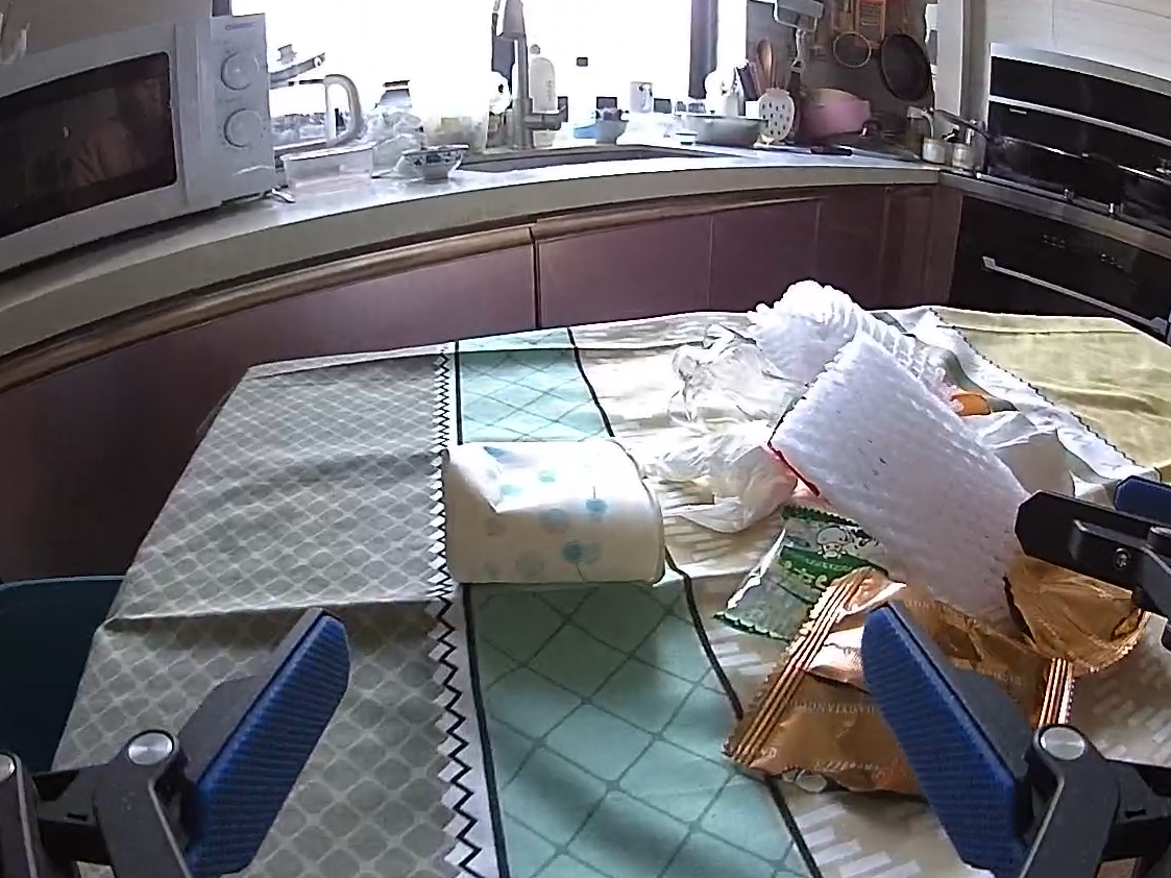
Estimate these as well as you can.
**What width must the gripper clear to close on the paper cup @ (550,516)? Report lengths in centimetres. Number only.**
7.7

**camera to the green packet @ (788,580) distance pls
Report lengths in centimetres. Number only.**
23.0

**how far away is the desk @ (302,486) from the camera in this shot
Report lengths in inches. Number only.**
11.9

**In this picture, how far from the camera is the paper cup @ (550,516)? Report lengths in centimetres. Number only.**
22.5

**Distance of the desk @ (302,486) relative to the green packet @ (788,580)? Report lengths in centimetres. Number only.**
23.7

